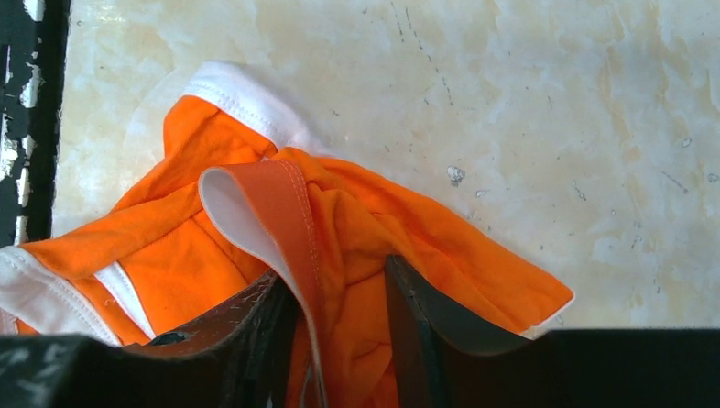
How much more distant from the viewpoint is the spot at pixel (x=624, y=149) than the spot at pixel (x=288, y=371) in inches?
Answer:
2.9
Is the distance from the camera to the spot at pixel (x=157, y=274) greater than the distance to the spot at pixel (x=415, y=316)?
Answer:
Yes
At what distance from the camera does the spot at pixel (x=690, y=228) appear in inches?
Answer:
8.1
